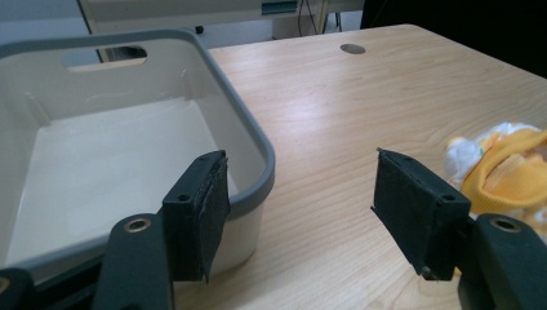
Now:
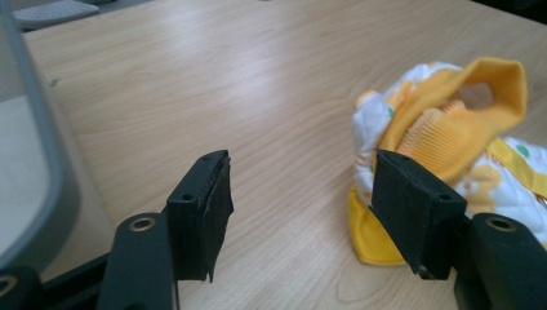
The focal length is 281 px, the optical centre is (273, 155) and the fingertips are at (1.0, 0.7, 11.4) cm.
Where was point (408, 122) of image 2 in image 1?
[497, 161]
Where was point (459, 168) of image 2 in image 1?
[539, 200]
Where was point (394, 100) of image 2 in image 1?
[484, 144]
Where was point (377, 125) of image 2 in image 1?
[469, 161]
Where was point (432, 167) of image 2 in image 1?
[515, 196]
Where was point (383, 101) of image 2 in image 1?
[476, 143]
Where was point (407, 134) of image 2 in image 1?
[495, 170]
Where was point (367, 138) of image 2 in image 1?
[459, 169]
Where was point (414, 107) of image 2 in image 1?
[502, 151]
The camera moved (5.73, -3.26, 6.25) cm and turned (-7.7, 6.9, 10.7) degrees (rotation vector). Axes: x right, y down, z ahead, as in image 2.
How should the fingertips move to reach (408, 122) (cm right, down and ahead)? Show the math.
Match in image 1: (497, 161)
Lens distortion: small
With the camera's turn undone = (497, 161) rotated by (7.7, -6.9, -10.7) degrees = (443, 88)
Parallax in x = 443 - 408 = 35 px
Pixels from centre = 443 - 273 = 170 px
Depth = (focal length * move right - pixels from centre * move ahead) / parallax = (281 * 5.73 - 170 * 6.25) / 35 = (1610.13 - 1062.5) / 35 = 547.63 / 35 = 15.6 cm
Right of the camera = (x - centre x) * depth / focal length = (408 - 273) * 15.6 / 281 = 7.5 cm
Down from the camera = (y - centre y) * depth / focal length = (122 - 155) * 15.6 / 281 = -1.8 cm
Offset = (right, down, depth) - fingertips = (7.5, -1.8, 15.6) - (1.0, 0.7, 11.4) = (6.5, -2.5, 4.2) cm
Would the fingertips close on that exact spot? no
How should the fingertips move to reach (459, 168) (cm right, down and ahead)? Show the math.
Match in image 1: (539, 200)
Lens distortion: small
With the camera's turn undone = (539, 200) rotated by (7.7, -6.9, -10.7) degrees = (481, 117)
Parallax in y = 117 - 168 = -51 px
Pixels from centre = 117 - 155 = -38 px
Depth = (focal length * move down - pixels from centre * move ahead) / parallax = (281 * (-3.26) - (-38) * 6.25) / (-51) = (-916.06 - (-237.5)) / (-51) = -678.56 / (-51) = 13.3 cm
Right of the camera = (x - centre x) * depth / focal length = (459 - 273) * 13.3 / 281 = 8.8 cm
Down from the camera = (y - centre y) * depth / focal length = (168 - 155) * 13.3 / 281 = 0.6 cm
Offset = (right, down, depth) - fingertips = (8.8, 0.6, 13.3) - (1.0, 0.7, 11.4) = (7.8, -0.1, 1.9) cm
Would the fingertips close on that exact spot? no
